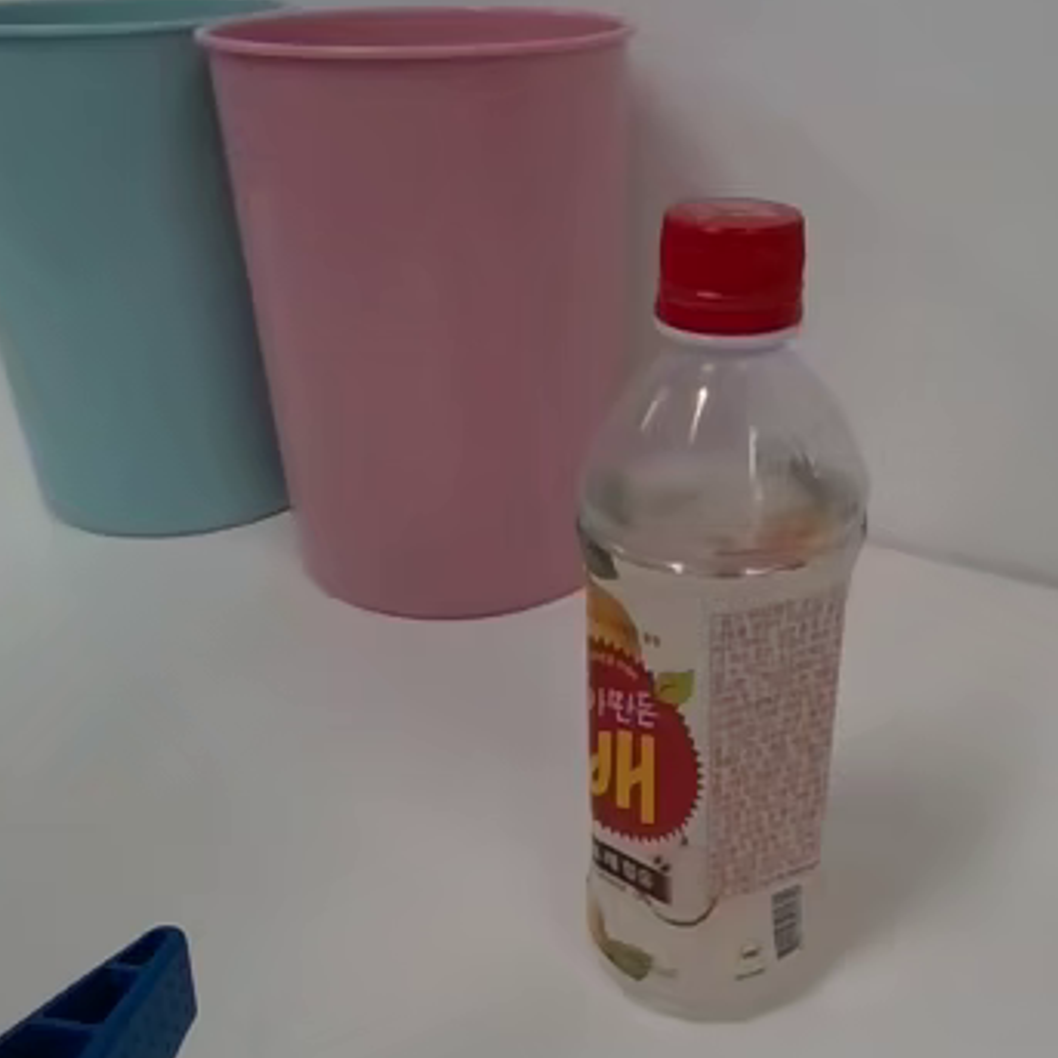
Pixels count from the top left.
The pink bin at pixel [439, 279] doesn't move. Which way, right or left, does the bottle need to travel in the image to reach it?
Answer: Left
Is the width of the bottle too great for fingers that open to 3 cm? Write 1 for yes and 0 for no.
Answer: 1
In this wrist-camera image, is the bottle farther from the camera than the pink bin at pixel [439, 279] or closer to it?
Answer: Closer
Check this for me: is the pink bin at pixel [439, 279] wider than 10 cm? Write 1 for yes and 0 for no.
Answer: 1
